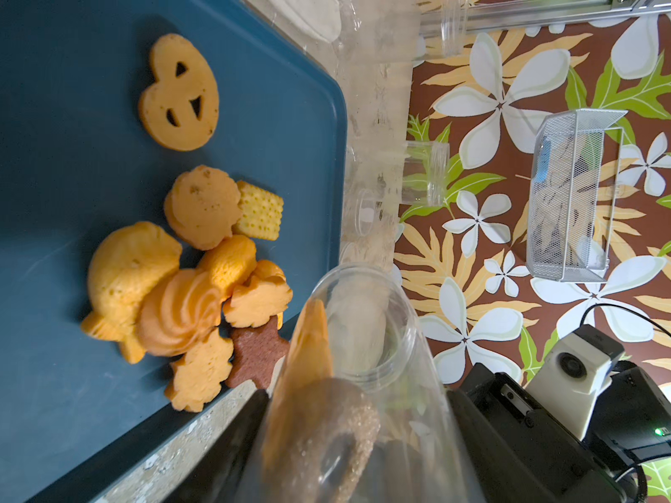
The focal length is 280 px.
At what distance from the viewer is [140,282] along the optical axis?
128 mm

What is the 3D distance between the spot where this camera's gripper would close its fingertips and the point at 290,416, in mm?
33

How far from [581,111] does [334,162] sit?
1.357ft

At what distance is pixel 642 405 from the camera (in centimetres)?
21.4

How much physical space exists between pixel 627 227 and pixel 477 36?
475 millimetres

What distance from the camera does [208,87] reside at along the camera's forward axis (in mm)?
154

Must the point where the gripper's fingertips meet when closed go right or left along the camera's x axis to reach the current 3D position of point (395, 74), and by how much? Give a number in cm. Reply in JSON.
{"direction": "right", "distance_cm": 9.6}

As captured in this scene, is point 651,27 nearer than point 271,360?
No

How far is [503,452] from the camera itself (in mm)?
62

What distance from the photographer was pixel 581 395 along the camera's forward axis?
7.54 inches

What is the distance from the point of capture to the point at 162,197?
0.488ft

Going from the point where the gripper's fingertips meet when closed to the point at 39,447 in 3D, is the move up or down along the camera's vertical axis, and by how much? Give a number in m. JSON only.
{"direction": "down", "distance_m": 0.023}

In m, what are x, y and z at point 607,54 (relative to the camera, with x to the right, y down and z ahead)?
(0.513, -0.347, 0.485)

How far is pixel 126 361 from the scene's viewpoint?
0.478 feet

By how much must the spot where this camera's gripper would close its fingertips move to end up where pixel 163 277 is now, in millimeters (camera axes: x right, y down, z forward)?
(-87, -38, 42)

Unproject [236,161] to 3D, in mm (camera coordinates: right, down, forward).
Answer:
(-63, -55, 188)

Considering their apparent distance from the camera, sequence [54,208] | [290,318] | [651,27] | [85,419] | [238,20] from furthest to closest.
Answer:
[651,27] > [290,318] > [238,20] > [85,419] > [54,208]

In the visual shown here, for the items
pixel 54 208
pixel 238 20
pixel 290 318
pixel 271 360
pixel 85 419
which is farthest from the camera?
pixel 290 318

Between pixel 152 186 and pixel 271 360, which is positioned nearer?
pixel 152 186

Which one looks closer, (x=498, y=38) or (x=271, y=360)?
(x=271, y=360)

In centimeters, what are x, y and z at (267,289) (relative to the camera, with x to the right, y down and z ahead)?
(-4.3, 2.3, 18.6)

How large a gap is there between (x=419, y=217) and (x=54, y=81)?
657 mm

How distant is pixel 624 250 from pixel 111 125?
2.514ft

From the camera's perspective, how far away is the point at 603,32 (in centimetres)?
48.3

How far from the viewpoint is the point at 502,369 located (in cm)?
64.1

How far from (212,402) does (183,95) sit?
0.165 meters

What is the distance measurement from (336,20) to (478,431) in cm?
29.2
